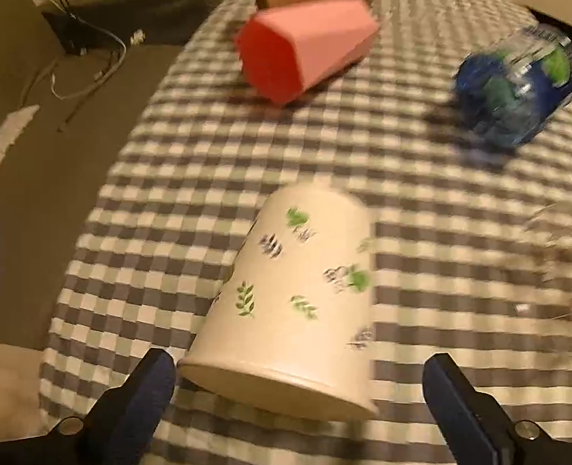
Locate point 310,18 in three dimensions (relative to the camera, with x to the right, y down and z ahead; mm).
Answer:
(15, -143, 205)

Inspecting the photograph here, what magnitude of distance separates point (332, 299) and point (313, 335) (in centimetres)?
1.4

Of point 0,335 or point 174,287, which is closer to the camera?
point 174,287

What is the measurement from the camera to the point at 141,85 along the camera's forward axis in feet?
2.03

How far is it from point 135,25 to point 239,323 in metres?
0.86

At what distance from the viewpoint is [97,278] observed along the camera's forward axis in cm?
18.6

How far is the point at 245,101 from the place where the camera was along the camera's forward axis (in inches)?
9.66

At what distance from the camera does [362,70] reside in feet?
0.84

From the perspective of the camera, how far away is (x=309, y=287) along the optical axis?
0.11 m

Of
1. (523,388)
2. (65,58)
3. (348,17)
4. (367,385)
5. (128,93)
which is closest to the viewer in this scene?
(367,385)

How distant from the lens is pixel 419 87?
244 millimetres

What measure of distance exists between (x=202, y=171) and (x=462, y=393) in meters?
0.19

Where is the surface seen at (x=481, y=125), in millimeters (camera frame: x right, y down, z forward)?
(132, -75, 209)

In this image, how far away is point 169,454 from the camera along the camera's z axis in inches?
5.40

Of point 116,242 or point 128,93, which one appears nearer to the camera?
point 116,242

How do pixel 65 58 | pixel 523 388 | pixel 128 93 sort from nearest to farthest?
pixel 523 388 < pixel 128 93 < pixel 65 58

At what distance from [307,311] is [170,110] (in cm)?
20.9

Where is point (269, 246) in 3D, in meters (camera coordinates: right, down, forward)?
(-0.006, 0.005, 0.123)

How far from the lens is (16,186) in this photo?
1.733ft

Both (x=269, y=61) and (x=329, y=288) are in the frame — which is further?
(x=269, y=61)

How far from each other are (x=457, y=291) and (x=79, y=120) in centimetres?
70.1

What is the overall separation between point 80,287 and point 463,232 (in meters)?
0.22

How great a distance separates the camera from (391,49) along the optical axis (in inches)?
10.73
